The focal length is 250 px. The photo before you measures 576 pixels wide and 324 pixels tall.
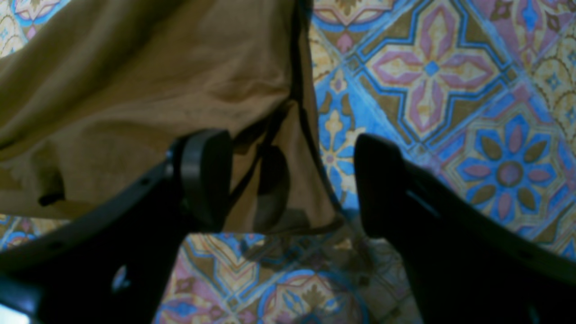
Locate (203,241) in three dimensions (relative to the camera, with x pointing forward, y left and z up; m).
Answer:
(0.196, 0.068, -0.063)

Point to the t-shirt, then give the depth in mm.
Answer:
(148, 90), 165 mm

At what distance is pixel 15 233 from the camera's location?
0.689 ft

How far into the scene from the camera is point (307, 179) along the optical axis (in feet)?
0.544

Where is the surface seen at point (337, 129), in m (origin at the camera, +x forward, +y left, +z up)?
(0.180, -0.036, 0.023)

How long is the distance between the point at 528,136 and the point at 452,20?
0.317ft

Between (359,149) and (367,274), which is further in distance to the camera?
(367,274)

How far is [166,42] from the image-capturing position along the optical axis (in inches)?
6.26

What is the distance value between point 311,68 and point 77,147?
0.548ft

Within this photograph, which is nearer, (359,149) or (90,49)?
(359,149)

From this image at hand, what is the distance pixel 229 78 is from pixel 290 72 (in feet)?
0.130

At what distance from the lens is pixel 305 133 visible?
6.85 inches

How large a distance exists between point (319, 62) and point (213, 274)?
0.183 m

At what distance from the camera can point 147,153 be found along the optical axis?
0.535 ft

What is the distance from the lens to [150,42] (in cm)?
15.8

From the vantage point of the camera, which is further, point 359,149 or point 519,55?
point 519,55

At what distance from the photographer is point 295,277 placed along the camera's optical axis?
0.638ft

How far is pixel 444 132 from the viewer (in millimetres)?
174
